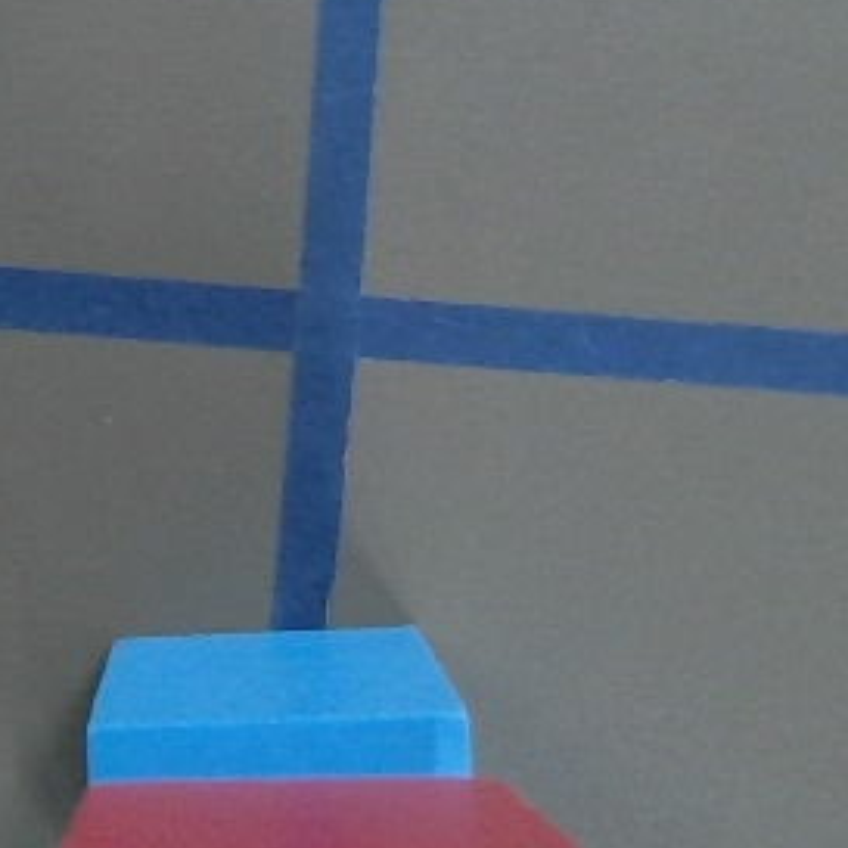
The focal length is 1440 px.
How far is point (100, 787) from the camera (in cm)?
16.8
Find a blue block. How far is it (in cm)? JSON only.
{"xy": [296, 703], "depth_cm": 19.4}
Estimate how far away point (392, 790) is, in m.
0.17
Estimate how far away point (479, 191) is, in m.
0.23
